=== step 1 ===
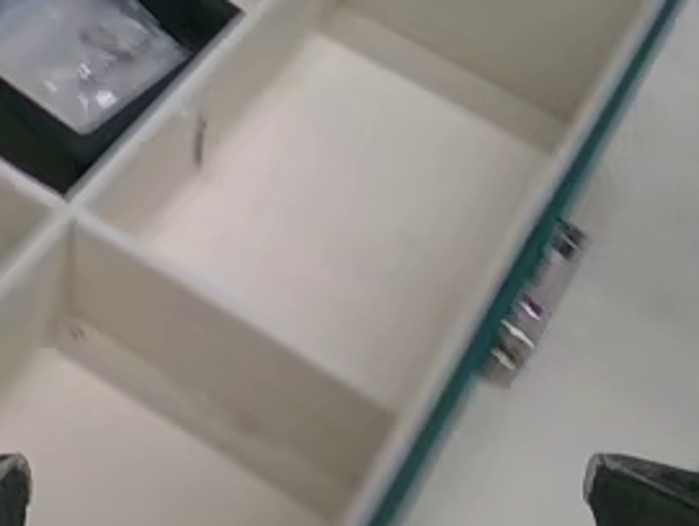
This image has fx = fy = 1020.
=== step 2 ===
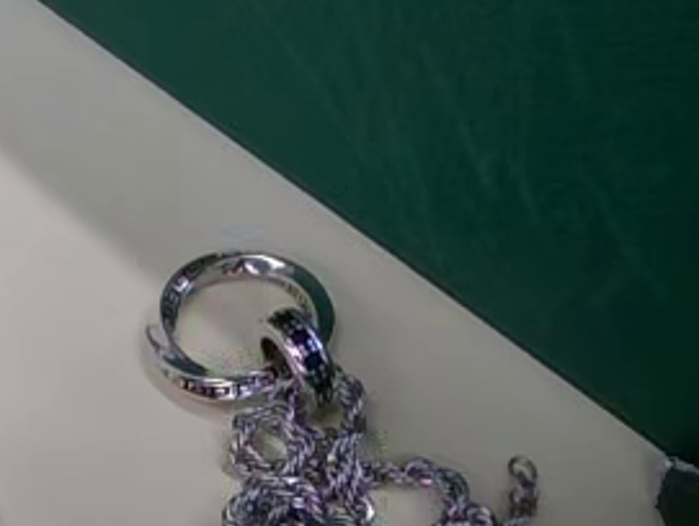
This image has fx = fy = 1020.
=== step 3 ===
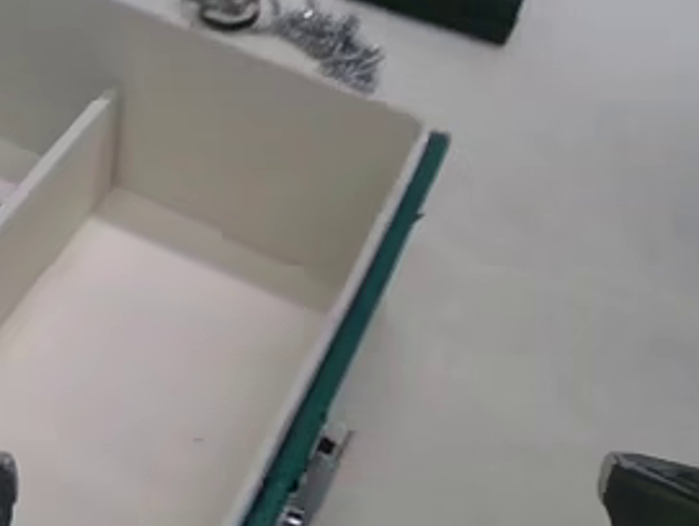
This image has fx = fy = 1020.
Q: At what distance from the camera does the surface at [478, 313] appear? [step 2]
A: 0.113 m
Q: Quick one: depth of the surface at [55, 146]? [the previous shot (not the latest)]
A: 0.129 m
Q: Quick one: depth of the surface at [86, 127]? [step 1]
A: 0.256 m
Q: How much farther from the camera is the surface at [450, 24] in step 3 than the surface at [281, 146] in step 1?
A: 0.124 m
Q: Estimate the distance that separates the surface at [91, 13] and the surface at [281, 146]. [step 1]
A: 0.062 m
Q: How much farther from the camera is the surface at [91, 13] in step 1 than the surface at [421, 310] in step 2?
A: 0.160 m
